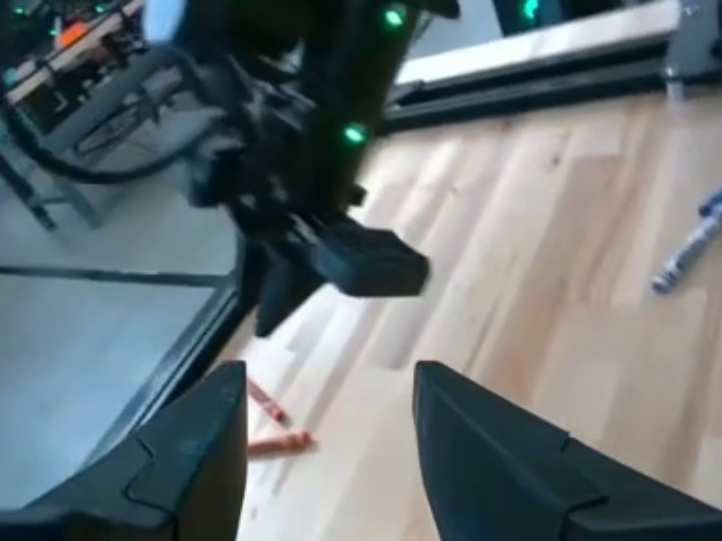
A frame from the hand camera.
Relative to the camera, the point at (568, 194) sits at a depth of 0.52 meters.
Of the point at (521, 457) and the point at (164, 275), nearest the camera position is the point at (521, 457).
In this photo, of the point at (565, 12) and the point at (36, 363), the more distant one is the point at (36, 363).
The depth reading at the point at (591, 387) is 0.37 meters.
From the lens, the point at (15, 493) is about 1.92 meters away.
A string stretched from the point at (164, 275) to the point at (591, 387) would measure 2.50 meters.
